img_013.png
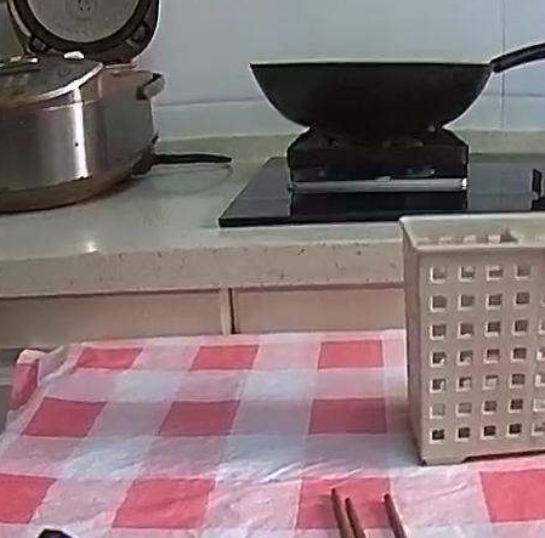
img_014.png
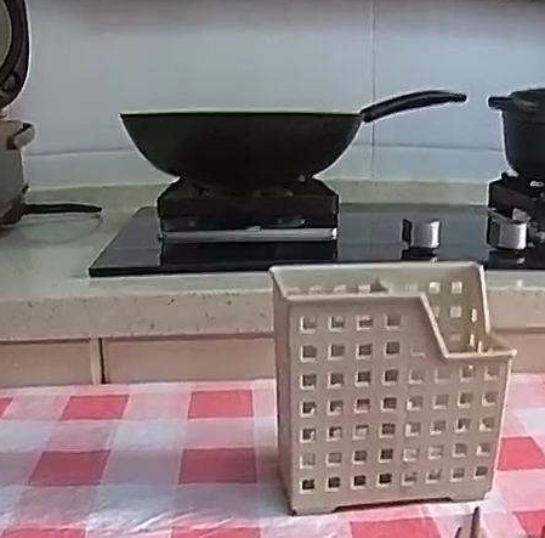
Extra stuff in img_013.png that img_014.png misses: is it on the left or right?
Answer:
Left
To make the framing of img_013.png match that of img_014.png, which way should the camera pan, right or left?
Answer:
Right
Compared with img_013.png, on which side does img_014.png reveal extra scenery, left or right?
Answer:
Right
